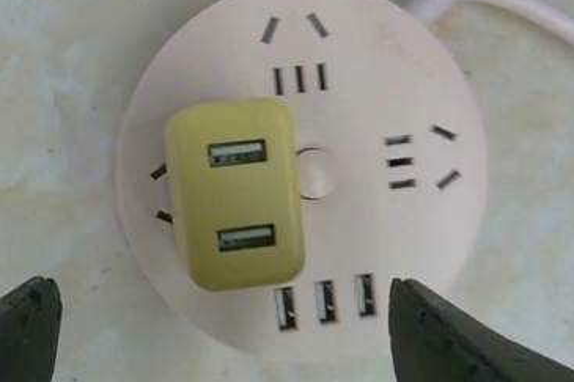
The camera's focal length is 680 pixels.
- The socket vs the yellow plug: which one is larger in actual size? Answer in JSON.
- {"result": "socket"}
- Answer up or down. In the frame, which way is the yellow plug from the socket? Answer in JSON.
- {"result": "down"}
